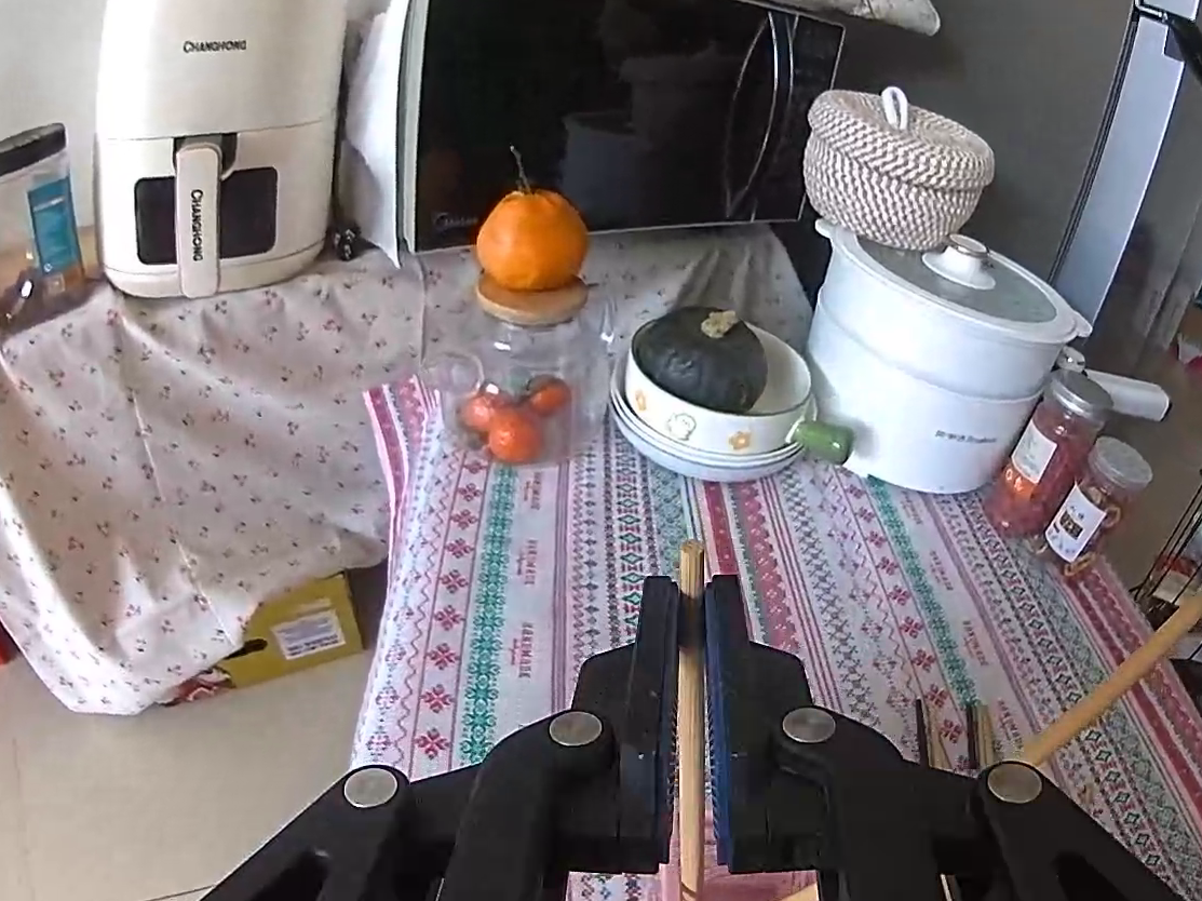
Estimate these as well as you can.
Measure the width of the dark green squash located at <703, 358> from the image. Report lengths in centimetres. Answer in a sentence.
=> The true width of the dark green squash located at <703, 358> is 7.5 centimetres.
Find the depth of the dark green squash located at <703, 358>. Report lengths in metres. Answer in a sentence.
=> The dark green squash located at <703, 358> has a depth from the camera of 0.492 metres.
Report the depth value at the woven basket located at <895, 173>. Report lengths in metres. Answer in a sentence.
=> From the lens, the woven basket located at <895, 173> is about 0.478 metres away.
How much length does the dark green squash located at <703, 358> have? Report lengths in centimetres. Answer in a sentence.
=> In real life, the dark green squash located at <703, 358> is about 10.6 centimetres long.
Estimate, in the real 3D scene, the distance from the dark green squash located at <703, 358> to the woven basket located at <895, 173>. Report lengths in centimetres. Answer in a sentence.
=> The dark green squash located at <703, 358> and the woven basket located at <895, 173> sit about 21.3 centimetres from each other.
